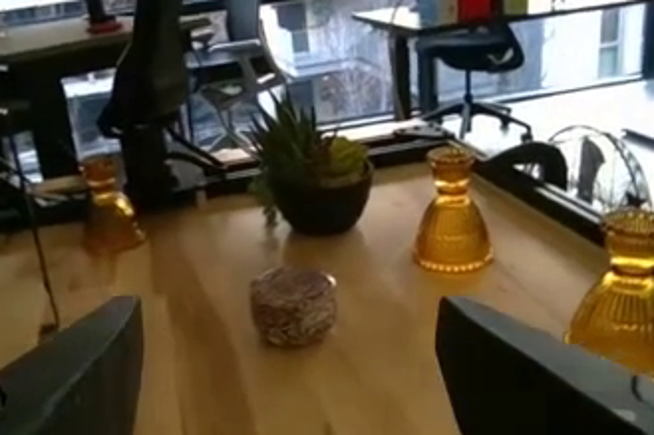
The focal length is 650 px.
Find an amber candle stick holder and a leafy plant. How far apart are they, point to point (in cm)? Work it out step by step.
Amber candle stick holder: pixel (452, 241), depth ≈ 53.6 cm
Leafy plant: pixel (311, 157), depth ≈ 60.2 cm
Offset in the image plane ≈ 13.3 cm
Depth offset = 60.2 − 53.6 = 6.6 cm
Total distance = √(offset in the image plane² + depth offset²) = √(13.3² + 6.6²) = 14.8 cm
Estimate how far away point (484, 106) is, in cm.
372.7
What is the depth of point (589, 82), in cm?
383.8
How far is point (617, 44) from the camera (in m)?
3.79
